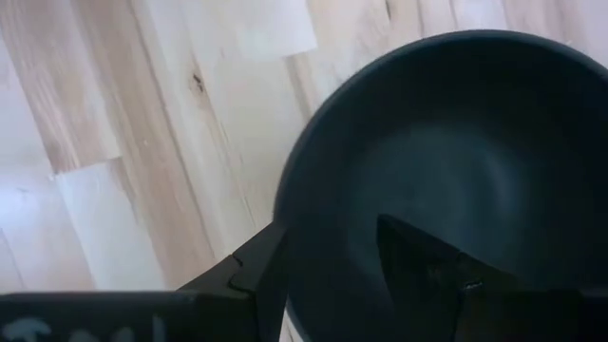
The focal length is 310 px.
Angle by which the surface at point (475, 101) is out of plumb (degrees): 41°
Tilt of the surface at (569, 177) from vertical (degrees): 46°
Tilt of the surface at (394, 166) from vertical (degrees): 81°
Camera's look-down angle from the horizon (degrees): 84°
